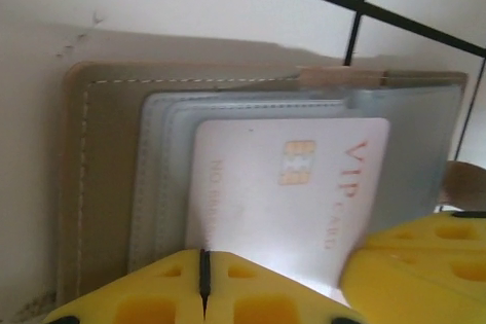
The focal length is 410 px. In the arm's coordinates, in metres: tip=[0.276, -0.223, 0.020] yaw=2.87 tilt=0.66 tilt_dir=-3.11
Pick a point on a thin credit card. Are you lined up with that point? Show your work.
Thin credit card: at (277, 185)
Where the gripper would land if lowered straight down: (178, 249)
Error right in the image ≈ 0.019 m
Error up in the image ≈ 0.018 m
Image right, in the arm's axes = (cos(yaw), sin(yaw)) = (cos(2.87), sin(2.87)) = (-0.963, 0.268)
Image up, in the arm's axes = (-sin(yaw), cos(yaw)) = (-0.268, -0.963)
Move = error right * image right + error up * image up = 0.019 * (-0.963, 0.268) + 0.018 * (-0.268, -0.963) = (-0.023, -0.012) m
Target = tip + move = (0.276, -0.223) + (-0.023, -0.012) = (0.253, -0.235) m
Distance to move = sqrt((-0.023)^2 + (-0.012)^2) = 0.026 m
Lined up (within 0.02 m)? 0.026 >= 0.02, so no
